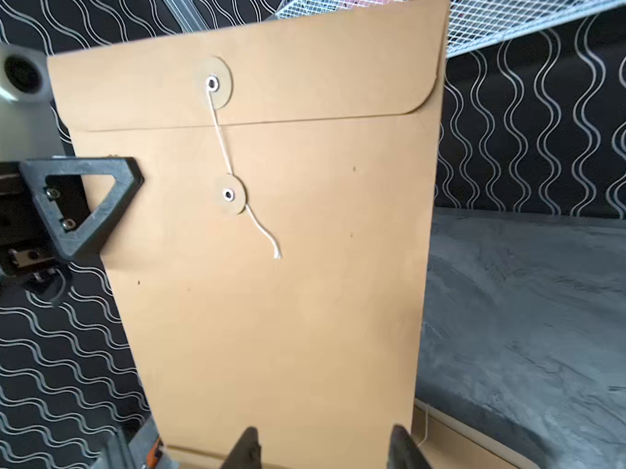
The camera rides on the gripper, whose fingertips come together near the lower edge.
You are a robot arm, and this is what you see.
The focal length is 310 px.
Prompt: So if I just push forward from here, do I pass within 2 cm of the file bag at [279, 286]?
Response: no

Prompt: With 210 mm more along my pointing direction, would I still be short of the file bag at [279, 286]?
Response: no

